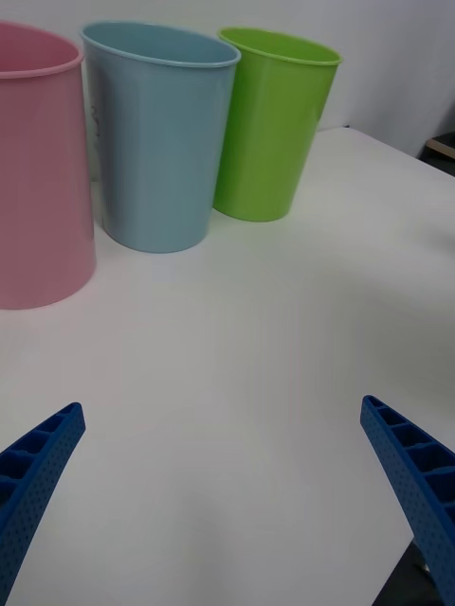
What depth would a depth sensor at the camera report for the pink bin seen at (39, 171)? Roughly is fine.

~300 millimetres

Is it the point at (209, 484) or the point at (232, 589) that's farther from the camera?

the point at (209, 484)

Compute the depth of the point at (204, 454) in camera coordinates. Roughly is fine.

~305 millimetres

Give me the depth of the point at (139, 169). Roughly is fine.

~404 millimetres

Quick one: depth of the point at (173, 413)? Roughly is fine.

~327 millimetres

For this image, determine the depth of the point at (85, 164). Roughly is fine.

~351 millimetres

